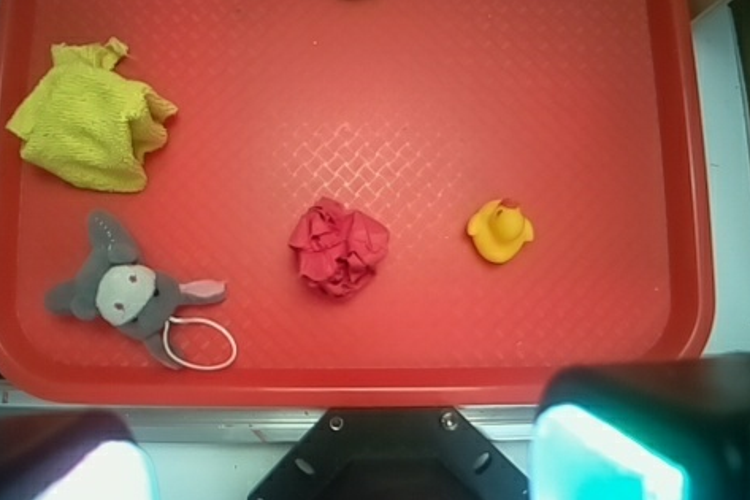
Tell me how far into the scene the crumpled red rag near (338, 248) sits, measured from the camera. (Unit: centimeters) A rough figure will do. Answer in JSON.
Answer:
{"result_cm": 26}
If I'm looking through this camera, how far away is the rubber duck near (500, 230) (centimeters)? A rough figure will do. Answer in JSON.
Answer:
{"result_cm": 29}
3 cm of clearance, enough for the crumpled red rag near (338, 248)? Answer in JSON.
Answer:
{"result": false}
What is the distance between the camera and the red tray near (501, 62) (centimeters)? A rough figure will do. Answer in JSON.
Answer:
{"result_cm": 30}
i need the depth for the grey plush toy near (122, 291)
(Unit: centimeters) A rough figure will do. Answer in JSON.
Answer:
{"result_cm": 25}
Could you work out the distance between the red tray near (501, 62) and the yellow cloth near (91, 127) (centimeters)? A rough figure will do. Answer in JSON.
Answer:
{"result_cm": 23}
